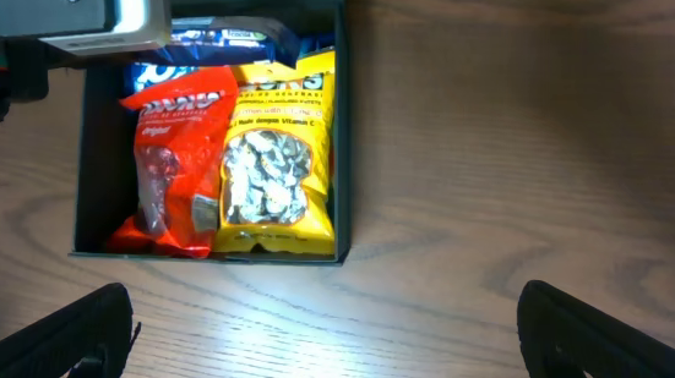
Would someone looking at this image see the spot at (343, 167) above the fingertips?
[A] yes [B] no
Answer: [A] yes
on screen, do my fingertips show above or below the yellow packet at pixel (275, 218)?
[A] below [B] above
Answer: [A] below
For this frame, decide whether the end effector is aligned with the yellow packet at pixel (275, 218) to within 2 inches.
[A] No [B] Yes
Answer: [A] No
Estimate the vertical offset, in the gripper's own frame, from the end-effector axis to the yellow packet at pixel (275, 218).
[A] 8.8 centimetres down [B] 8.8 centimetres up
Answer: [A] 8.8 centimetres down
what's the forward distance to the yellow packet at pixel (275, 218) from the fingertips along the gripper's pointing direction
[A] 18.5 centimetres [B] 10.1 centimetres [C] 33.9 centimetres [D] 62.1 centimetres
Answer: [A] 18.5 centimetres
